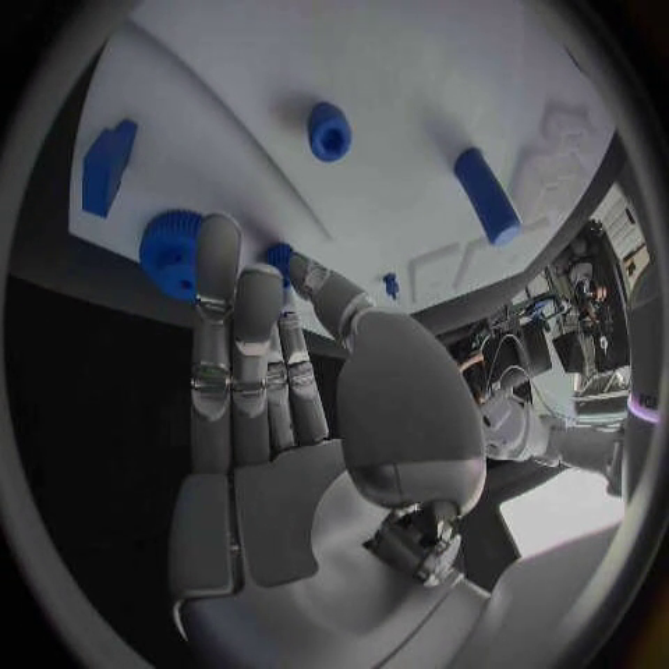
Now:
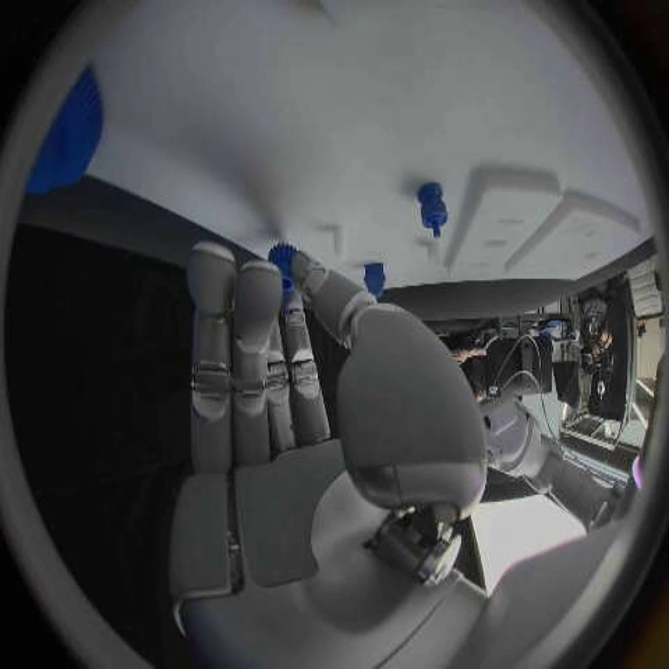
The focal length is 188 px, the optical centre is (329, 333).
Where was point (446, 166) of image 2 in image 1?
[394, 265]
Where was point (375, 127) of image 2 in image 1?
[358, 263]
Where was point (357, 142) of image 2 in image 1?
[351, 270]
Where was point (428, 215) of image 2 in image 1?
[389, 291]
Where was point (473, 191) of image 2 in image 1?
[411, 269]
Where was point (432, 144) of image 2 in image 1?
[385, 260]
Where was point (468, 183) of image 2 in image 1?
[408, 266]
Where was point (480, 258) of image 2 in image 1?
[432, 293]
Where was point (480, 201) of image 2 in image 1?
[415, 273]
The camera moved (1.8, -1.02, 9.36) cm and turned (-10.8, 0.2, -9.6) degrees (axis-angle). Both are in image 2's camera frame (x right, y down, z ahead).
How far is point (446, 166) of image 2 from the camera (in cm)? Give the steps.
Same point in image 1: (394, 265)
Lens distortion: too large to triangulate
Estimated depth ≈ 6.4 cm
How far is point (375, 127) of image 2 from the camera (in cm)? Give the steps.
Same point in image 1: (358, 263)
Lens distortion: too large to triangulate
Estimated depth ≈ 5.4 cm
